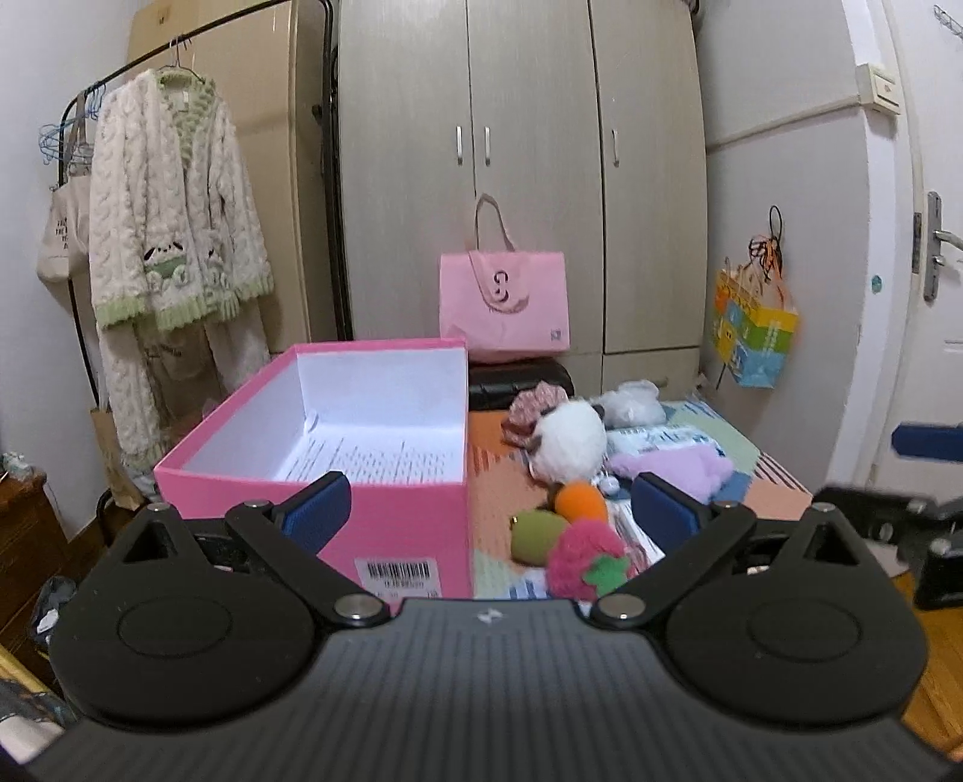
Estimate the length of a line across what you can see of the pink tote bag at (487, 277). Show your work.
Physical size ~ 31.4 cm
Opposite edges: (439, 280), (564, 274)
Size in the image = sqrt((564 - 439)**2 + (280 - 274)**2) = 125 px
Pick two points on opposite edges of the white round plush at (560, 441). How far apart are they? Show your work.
Physical size ~ 6.8 cm
Opposite edges: (532, 441), (606, 441)
Size in the image = 606 - 532 = 74 px
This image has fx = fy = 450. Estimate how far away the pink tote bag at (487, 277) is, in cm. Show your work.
Depth = focal length * physical size / size in the image = 450 * 31.4 / 125 = 113.0 cm
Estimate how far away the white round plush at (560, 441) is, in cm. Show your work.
Depth = focal length * physical size / size in the image = 450 * 6.8 / 74 = 41.4 cm
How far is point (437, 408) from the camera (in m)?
0.519
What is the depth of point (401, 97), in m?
1.016
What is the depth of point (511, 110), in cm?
105.5
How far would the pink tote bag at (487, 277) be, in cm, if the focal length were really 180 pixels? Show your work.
Depth = focal length * physical size / size in the image = 180 * 31.4 / 125 = 45.2 cm
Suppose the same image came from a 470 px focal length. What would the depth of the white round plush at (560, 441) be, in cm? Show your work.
Depth = focal length * physical size / size in the image = 470 * 6.8 / 74 = 43.2 cm
